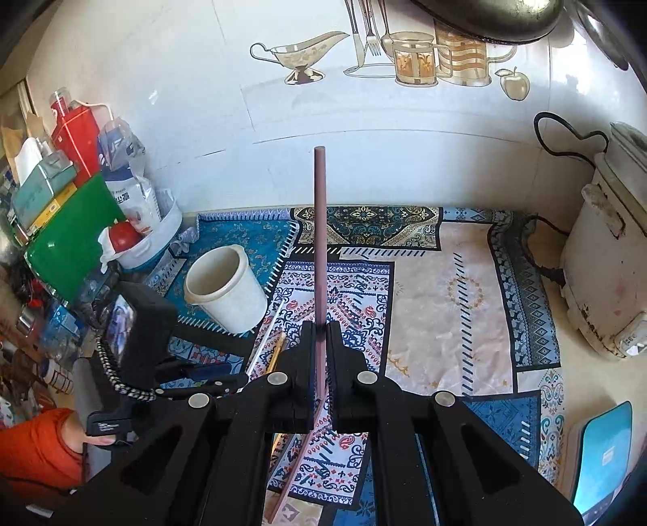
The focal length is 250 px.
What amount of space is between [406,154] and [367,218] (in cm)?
11.9

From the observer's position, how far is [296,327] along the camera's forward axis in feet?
1.078

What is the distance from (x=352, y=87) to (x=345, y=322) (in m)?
0.312

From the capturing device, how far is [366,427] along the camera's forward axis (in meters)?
0.067

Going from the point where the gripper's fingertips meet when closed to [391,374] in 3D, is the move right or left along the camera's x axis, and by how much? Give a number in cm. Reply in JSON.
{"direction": "right", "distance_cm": 8.5}

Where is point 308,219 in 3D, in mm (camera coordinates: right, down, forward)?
(-13, -81, 419)

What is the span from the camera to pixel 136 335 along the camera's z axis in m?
0.120

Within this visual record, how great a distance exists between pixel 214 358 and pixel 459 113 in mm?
474

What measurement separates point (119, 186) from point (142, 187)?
0.156 feet

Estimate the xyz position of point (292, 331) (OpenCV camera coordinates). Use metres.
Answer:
(-0.032, 0.085, 0.326)

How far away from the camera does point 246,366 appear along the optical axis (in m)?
0.301

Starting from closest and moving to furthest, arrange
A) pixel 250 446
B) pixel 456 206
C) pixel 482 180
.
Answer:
pixel 250 446, pixel 482 180, pixel 456 206

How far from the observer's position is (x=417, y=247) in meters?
0.375

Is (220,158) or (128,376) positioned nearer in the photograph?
(128,376)

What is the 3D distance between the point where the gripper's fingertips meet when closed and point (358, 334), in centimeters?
18.6

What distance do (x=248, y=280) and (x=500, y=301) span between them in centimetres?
34.5

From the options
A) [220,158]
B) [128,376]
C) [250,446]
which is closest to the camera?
[250,446]

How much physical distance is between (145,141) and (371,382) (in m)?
0.579

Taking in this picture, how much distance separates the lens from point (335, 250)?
16.09 inches

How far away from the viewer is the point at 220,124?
344 millimetres

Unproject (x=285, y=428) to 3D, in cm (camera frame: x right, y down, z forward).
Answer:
(-1.0, 5.1, 6.8)

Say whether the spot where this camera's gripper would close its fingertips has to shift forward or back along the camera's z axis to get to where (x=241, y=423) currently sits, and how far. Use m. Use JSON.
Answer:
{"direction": "back", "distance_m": 0.072}

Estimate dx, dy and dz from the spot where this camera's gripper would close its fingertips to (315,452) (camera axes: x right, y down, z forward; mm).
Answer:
(-2, 162, 86)

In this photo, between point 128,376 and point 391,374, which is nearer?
point 128,376

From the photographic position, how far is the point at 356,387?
76 mm

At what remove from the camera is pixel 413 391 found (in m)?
0.239

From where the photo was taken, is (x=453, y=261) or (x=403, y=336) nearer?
(x=403, y=336)
